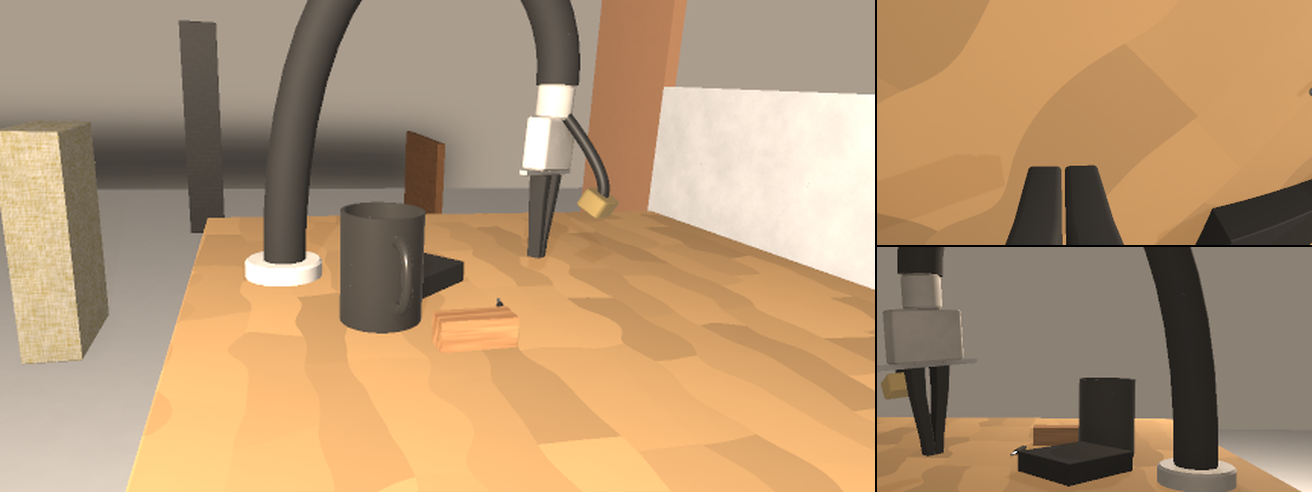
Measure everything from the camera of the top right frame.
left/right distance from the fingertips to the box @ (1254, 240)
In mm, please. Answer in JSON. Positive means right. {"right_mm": 105}
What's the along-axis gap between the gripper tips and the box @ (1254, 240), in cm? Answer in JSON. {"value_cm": 0.8}
